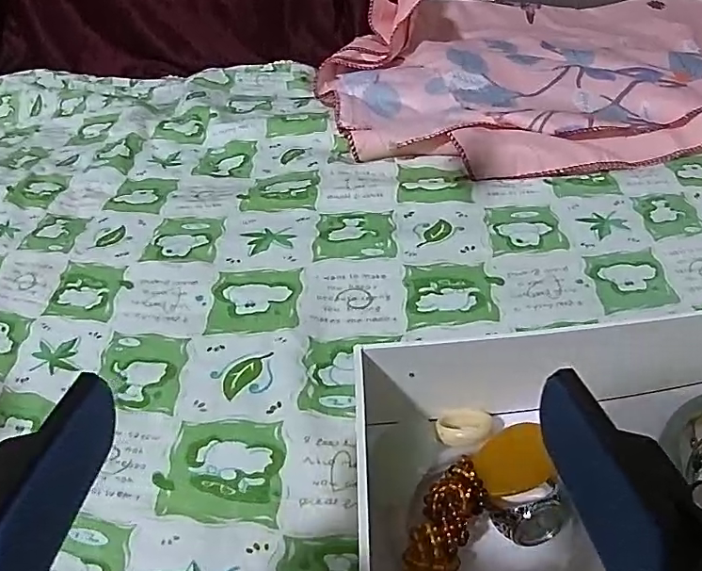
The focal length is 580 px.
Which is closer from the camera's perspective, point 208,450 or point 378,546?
point 378,546

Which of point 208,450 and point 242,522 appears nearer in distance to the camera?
point 242,522

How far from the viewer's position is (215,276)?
11.55 inches

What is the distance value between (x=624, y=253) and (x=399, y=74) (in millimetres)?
240

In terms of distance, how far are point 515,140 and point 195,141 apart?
0.23 m

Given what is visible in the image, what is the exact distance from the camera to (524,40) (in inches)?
20.43

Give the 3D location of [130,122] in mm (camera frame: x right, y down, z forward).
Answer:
(-180, -130, 435)

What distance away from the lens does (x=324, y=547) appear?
183 mm

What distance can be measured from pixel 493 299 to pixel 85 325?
201 mm

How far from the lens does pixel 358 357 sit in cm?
19.0

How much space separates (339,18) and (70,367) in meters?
0.39

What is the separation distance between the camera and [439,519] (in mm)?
174

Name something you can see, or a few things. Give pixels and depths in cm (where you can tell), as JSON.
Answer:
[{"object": "silver ring", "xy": [528, 520]}, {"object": "cream ring", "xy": [462, 424]}, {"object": "white open box", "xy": [383, 485]}, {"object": "orange stone", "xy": [515, 450], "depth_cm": 18.8}, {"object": "pink cloth", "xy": [564, 89], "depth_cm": 41.4}, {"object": "amber bead bracelet", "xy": [440, 530]}]

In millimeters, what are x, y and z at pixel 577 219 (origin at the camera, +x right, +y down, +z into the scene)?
(130, -36, 314)

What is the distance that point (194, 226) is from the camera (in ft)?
1.07

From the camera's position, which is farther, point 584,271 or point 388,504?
point 584,271

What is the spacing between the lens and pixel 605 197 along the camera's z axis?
1.076 ft

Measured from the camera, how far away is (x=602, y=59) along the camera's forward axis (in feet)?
1.53
